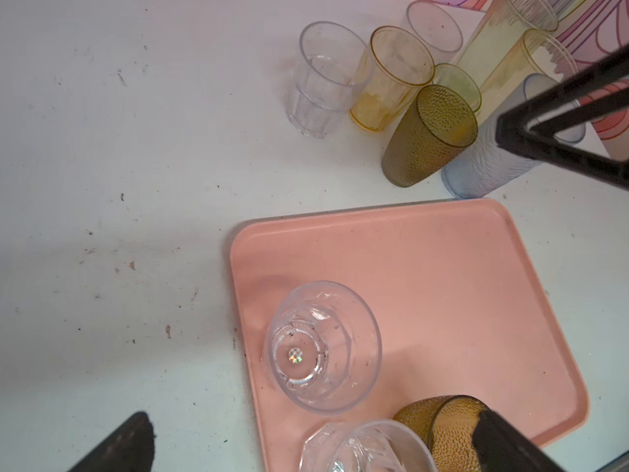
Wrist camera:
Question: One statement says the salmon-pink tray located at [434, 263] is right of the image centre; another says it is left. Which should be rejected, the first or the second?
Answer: the second

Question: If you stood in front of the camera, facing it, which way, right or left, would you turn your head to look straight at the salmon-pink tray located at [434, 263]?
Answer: left

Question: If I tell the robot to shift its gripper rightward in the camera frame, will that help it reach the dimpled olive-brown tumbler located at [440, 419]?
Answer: yes

